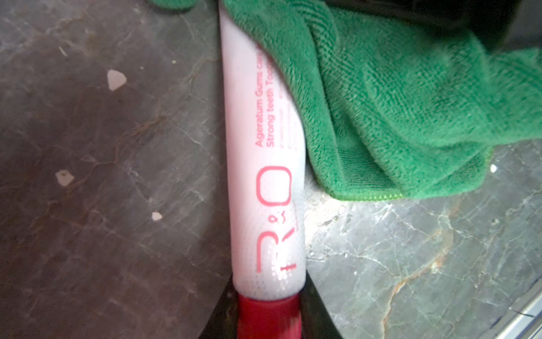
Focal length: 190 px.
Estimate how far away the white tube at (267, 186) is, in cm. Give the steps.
True span ≈ 8.9 cm
Opposite edges: (260, 49), (273, 300)
Apparent span = √((273 − 260)² + (300 − 49)²) = 251 px
Distance = focal length × true span ÷ apparent span = 190 × 8.9 ÷ 251 = 6.7 cm
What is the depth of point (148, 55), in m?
0.091
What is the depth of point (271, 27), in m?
0.076
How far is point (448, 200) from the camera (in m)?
0.113
